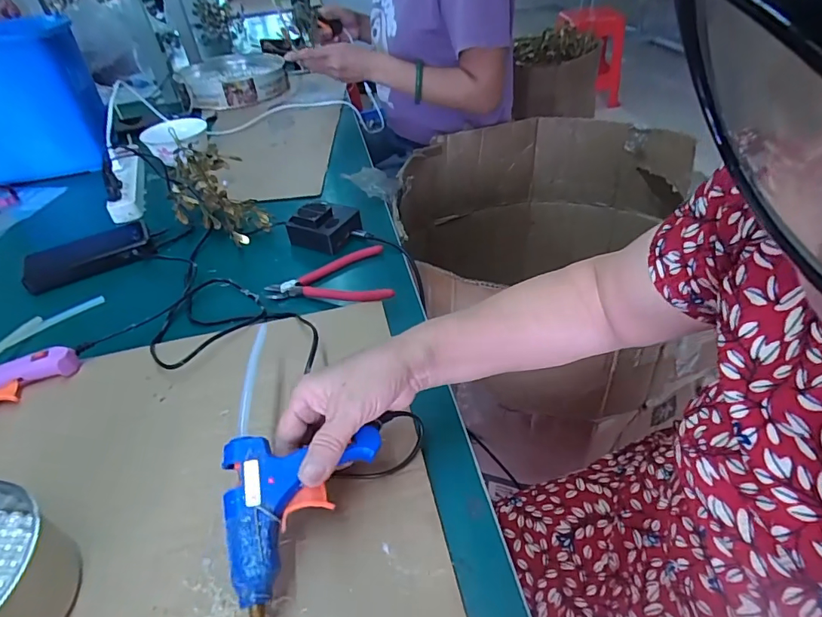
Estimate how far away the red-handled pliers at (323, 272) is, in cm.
56.7
